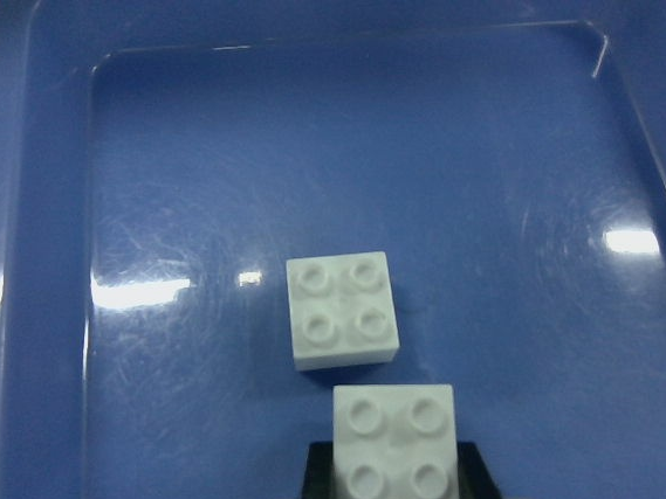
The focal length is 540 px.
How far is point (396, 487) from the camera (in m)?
0.136
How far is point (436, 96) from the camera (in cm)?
22.0
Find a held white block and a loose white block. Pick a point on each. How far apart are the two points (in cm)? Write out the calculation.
Held white block: at (393, 450), depth: about 14.0 cm
Loose white block: at (341, 309), depth: about 16.4 cm
Gap across the image: about 3.8 cm
Depth gap = 16.4 - 14.0 = 2.4 cm
Straight-line distance = sqrt(gap across the image^2 + depth gap^2) = sqrt(3.8^2 + 2.4^2) = 4.5 cm
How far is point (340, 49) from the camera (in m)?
0.225
